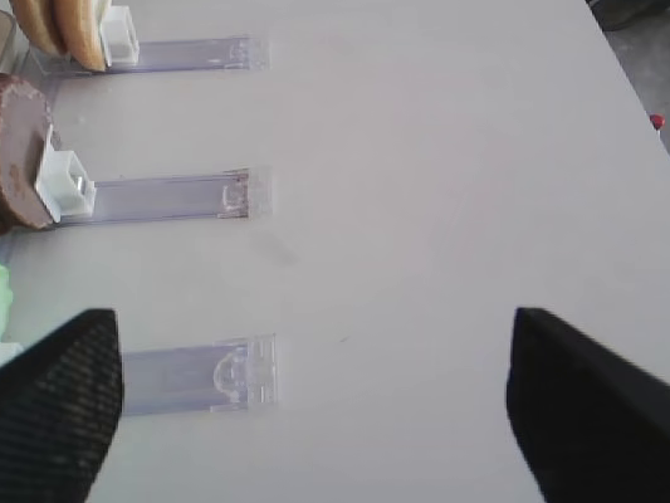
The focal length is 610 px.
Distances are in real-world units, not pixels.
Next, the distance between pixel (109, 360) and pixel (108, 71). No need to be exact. approximately 36 cm
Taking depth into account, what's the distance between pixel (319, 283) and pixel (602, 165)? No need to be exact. approximately 20 cm
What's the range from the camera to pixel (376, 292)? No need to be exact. approximately 33 cm
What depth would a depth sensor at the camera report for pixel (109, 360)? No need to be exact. approximately 11 cm
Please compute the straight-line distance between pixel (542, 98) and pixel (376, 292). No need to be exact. approximately 20 cm
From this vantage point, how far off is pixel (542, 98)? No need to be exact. approximately 43 cm
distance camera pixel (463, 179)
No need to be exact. approximately 38 cm
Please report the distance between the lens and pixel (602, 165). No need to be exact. approximately 39 cm
